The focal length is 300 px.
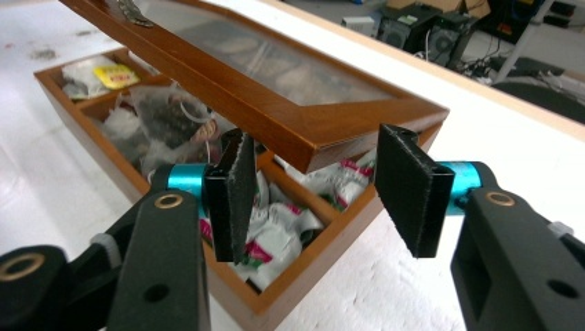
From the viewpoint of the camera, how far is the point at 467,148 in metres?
0.293

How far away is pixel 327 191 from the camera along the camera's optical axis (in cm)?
17.8

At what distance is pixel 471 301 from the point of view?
70 mm

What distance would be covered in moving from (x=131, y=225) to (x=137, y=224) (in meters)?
0.012

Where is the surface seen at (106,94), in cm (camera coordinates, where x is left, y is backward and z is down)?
(13.7, -22.1, -5.2)

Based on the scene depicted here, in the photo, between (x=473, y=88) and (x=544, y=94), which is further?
(x=544, y=94)

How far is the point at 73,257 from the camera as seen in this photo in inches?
7.33

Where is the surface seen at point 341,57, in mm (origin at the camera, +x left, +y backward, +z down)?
(-67, -405, -146)

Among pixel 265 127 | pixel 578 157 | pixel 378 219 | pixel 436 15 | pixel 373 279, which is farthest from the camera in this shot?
pixel 436 15

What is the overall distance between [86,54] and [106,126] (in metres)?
0.211

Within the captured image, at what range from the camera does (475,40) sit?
2242 millimetres

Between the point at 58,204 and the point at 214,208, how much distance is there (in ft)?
0.649

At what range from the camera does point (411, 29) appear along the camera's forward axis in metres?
1.407

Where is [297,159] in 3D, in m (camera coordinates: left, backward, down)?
(-0.002, -0.099, -0.002)

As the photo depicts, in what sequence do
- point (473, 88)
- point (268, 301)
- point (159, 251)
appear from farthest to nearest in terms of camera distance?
1. point (473, 88)
2. point (268, 301)
3. point (159, 251)

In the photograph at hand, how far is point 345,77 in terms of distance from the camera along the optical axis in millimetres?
247

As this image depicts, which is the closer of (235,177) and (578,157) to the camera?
(235,177)

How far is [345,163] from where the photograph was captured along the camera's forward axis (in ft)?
0.633

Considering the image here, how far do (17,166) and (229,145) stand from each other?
23.8cm

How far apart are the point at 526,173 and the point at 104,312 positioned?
0.333 meters

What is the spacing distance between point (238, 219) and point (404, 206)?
49 mm

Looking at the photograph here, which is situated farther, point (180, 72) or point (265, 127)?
point (180, 72)

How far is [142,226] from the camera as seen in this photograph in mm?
62
